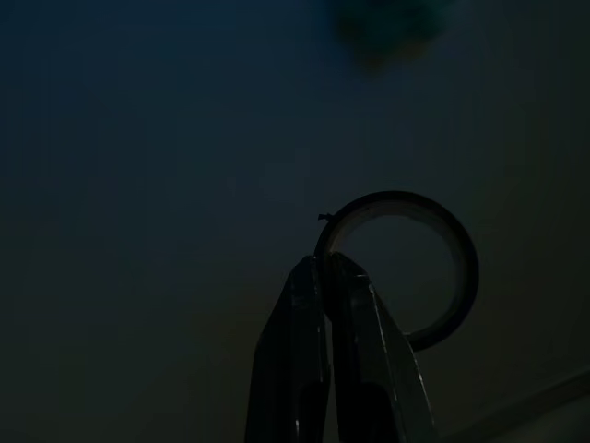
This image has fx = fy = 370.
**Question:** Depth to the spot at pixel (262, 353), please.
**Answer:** Roughly 0.077 metres from the viewpoint.

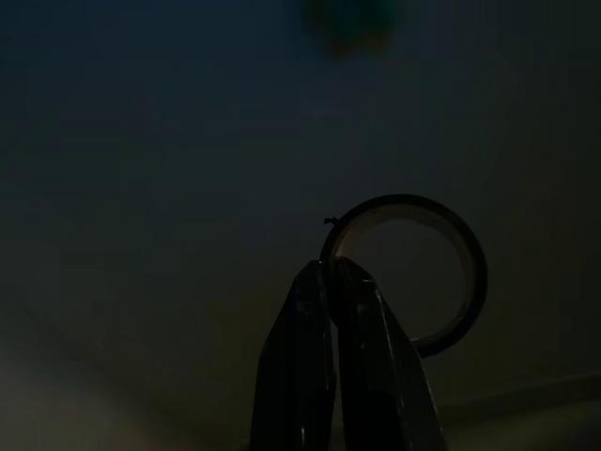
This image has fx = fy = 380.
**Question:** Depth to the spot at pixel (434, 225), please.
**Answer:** Roughly 0.113 metres from the viewpoint.

